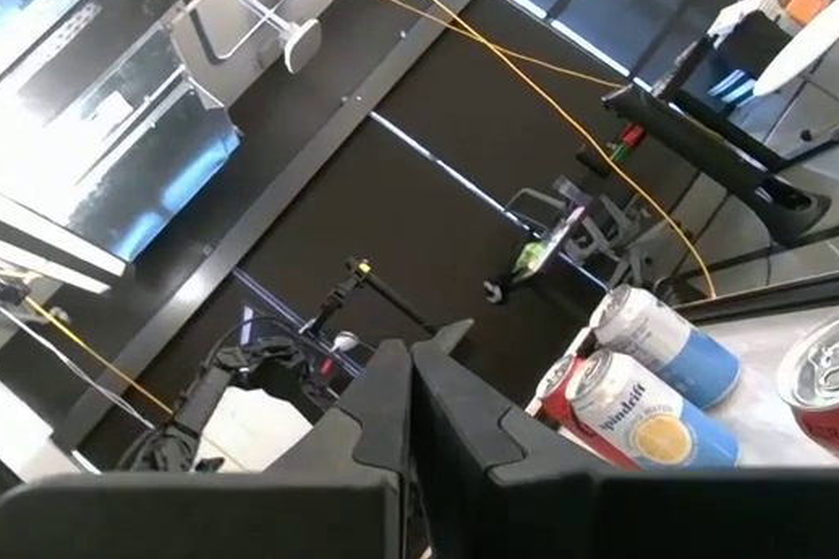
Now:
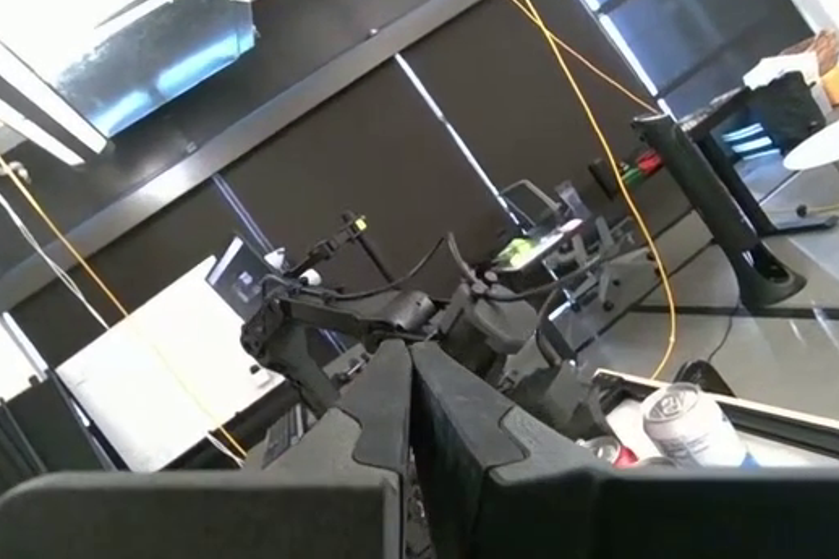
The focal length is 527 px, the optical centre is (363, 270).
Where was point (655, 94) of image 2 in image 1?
[628, 75]
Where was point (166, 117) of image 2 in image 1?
[179, 229]
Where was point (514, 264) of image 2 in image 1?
[532, 268]
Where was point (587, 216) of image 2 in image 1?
[588, 201]
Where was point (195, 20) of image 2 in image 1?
[180, 136]
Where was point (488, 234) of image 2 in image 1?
[502, 249]
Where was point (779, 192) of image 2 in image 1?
[780, 126]
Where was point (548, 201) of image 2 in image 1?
[553, 202]
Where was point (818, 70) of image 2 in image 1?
[778, 3]
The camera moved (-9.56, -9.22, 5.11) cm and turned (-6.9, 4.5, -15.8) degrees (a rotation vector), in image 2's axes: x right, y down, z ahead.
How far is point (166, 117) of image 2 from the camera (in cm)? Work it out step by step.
Match in image 1: (179, 229)
Lens distortion: small
Without the rotation = (179, 229) rotated by (6.9, -4.5, 15.8) degrees = (155, 105)
Shift in y = 105 - 117 = -12 px
Pixels from centre = 105 - 270 = -165 px
Depth = (focal length * move down - pixels from centre * move ahead) / shift = (527 * (-9.22) - (-165) * 5.11) / (-12) = (-4858.94 - (-843.15)) / (-12) = -4015.79 / (-12) = 334.6 cm
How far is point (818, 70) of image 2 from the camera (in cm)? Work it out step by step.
Match in image 1: (778, 3)
Lens distortion: small
Without the rotation = (778, 3) rotated by (6.9, -4.5, 15.8) degrees = (799, 59)
Shift in x = 799 - 818 = -19 px
Pixels from centre = 799 - 363 = 436 px
Depth = (focal length * move right - pixels from centre * move ahead) / shift = (527 * (-9.56) - 436 * 5.11) / (-19) = (-5038.12 - 2227.96) / (-19) = -7266.08 / (-19) = 382.4 cm
